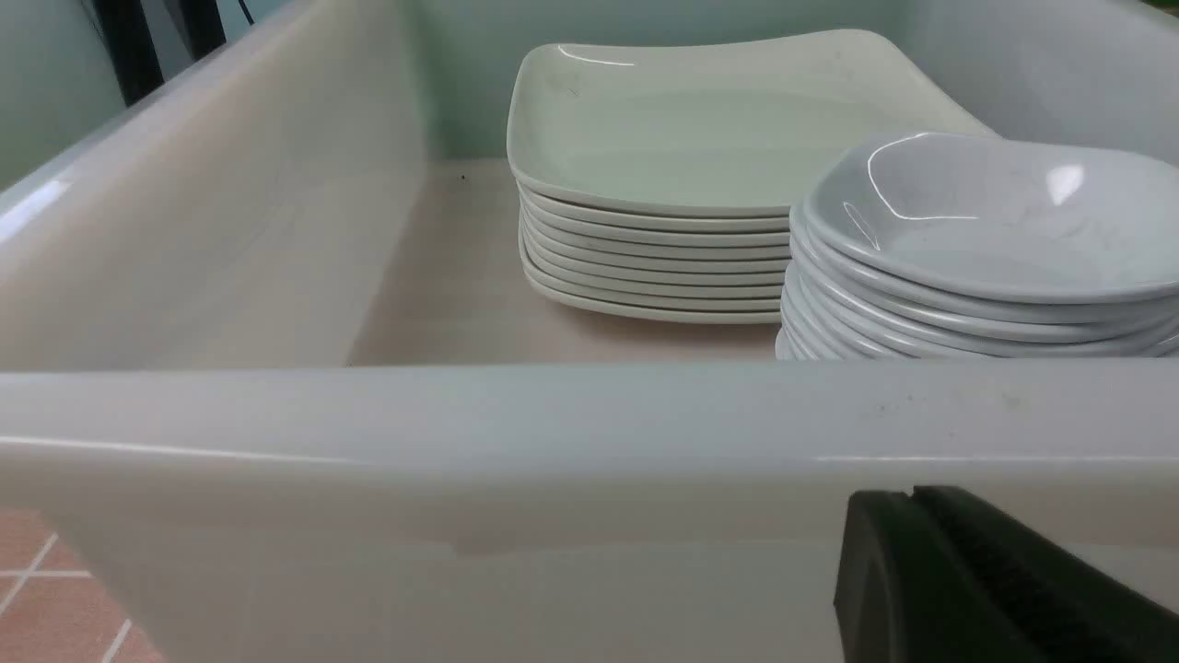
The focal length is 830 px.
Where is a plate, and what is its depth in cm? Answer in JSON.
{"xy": [685, 130], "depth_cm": 50.6}
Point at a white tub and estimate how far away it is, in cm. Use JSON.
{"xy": [566, 505], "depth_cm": 13.2}
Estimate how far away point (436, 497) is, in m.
0.13
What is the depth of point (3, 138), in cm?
95.4
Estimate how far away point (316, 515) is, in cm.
13.8
